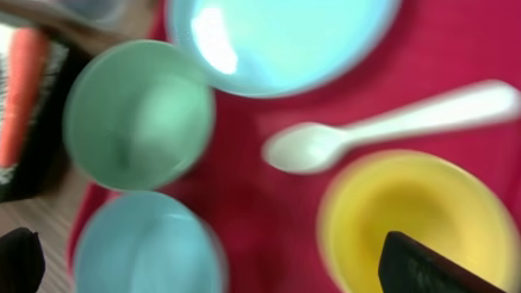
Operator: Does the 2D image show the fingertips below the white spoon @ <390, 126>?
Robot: Yep.
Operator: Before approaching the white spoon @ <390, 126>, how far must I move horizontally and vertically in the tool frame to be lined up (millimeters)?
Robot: 121 millimeters to the right, 47 millimeters down.
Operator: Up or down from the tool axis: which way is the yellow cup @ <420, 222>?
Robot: Down.
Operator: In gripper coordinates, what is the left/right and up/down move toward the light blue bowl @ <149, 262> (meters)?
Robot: 0.048 meters to the left, 0.175 meters down.
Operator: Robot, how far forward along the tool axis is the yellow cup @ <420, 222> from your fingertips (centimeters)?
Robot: Roughly 11.3 centimeters.
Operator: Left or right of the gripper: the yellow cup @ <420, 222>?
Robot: Right.
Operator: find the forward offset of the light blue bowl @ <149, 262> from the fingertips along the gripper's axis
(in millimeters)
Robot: Roughly 162 millimeters.
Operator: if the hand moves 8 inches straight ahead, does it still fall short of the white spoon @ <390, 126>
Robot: Nope.
